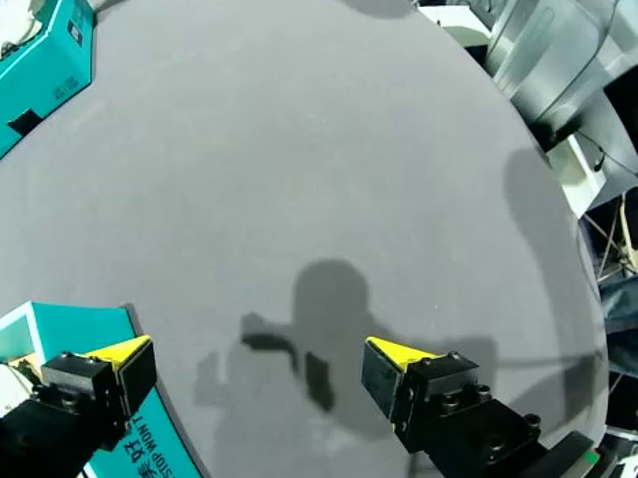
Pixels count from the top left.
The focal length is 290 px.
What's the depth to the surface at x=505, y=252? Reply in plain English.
Along the camera's viewing axis, the surface at x=505, y=252 is 304 mm out.
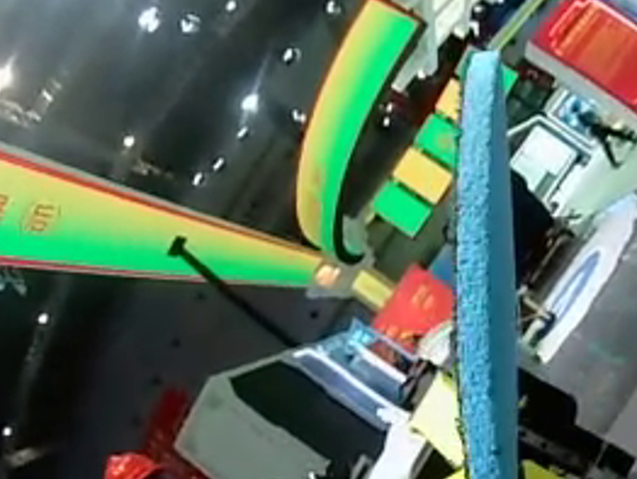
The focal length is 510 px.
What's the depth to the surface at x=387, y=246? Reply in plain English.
Along the camera's viewing axis, the surface at x=387, y=246 is 8326 mm out.
